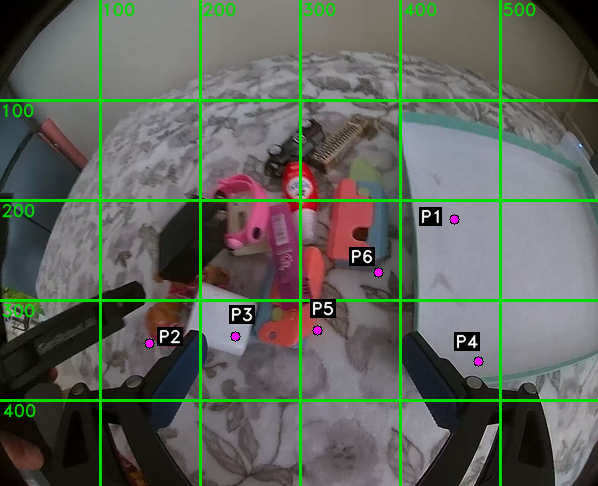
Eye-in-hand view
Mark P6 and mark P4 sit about 10.4 centimeters from each other.
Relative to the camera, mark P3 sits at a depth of 14.0 centimeters.
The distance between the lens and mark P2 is 17.8 centimeters.
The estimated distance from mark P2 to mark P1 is 29.8 centimeters.
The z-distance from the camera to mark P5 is 15.4 centimeters.
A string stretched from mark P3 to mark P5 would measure 5.7 centimeters.
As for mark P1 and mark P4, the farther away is mark P1.
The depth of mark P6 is 16.2 centimeters.
